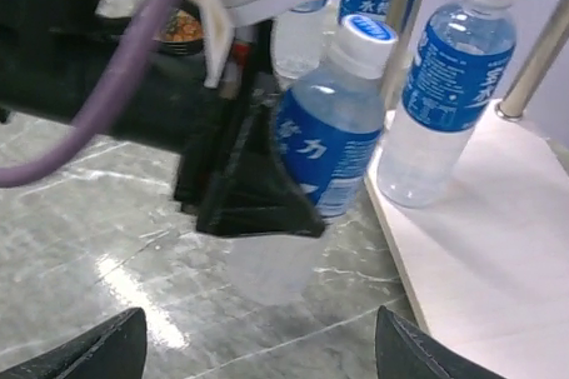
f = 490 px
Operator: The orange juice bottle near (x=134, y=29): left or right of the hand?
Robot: Orange juice bottle not found.
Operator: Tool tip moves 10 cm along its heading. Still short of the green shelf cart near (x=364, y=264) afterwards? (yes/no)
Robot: Not in view.
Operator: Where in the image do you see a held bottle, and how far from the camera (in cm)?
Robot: (x=327, y=149), 27.4 cm
